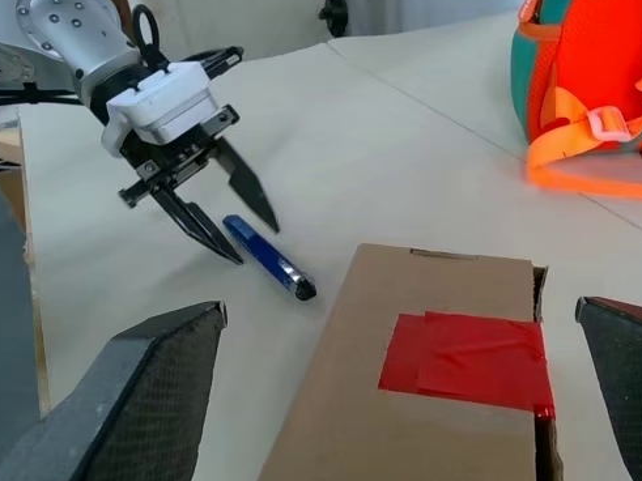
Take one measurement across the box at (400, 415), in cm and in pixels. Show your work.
True size: about 9.3 cm
Edges: (288, 415), (553, 415)
Size in pixels = 553 - 288 = 265 px
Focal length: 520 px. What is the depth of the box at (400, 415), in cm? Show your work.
Depth = focal length * true size / size in pixels = 520 * 9.3 / 265 = 18.2 cm
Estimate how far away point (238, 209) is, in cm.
39.7
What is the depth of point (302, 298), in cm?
31.1
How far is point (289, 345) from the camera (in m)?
0.29
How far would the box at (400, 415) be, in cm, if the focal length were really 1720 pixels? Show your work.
Depth = focal length * true size / size in pixels = 1720 * 9.3 / 265 = 60.4 cm
